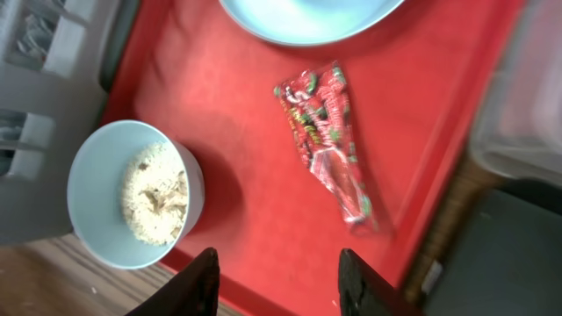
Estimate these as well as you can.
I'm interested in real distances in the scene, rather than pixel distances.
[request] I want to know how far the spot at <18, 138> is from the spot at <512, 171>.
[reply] 14.8 in
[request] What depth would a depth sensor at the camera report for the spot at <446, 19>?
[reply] 8.5 in
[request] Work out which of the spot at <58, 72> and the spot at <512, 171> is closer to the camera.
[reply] The spot at <512, 171>
